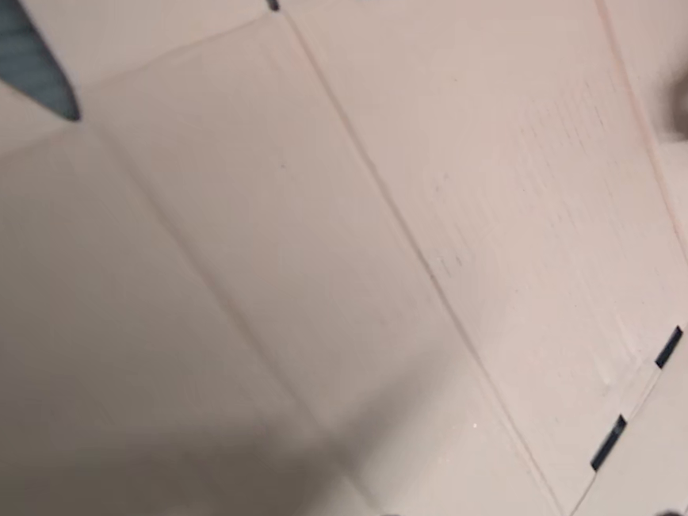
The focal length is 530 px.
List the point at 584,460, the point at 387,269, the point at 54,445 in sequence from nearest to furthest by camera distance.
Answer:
1. the point at 54,445
2. the point at 387,269
3. the point at 584,460

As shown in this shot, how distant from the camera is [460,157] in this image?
134 millimetres

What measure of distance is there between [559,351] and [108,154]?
4.63 inches

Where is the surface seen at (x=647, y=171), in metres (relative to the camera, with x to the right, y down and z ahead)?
(0.106, -0.029, 0.167)

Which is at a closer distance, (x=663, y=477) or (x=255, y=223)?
(x=255, y=223)

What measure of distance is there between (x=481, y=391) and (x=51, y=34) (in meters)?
0.109

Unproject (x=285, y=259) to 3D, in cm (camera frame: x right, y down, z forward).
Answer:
(-1.0, 0.0, 11.7)

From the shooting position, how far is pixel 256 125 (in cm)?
11.4

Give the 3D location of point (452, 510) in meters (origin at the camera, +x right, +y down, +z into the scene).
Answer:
(0.028, 0.060, 0.135)

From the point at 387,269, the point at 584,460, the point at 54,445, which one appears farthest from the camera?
the point at 584,460

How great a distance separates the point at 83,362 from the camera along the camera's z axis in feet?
0.346

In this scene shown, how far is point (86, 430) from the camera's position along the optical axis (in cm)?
10.6

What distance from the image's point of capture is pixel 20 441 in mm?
103

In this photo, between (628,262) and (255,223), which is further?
(628,262)

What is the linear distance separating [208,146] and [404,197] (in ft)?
0.136

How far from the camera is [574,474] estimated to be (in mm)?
154

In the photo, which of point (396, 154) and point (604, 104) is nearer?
point (396, 154)

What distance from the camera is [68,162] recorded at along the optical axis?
10.4 cm

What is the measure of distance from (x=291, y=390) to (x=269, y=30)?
0.221 feet

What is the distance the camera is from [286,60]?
0.117m

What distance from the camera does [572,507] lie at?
154 mm

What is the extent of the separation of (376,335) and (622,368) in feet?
0.310

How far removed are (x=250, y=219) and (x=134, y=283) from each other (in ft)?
0.069
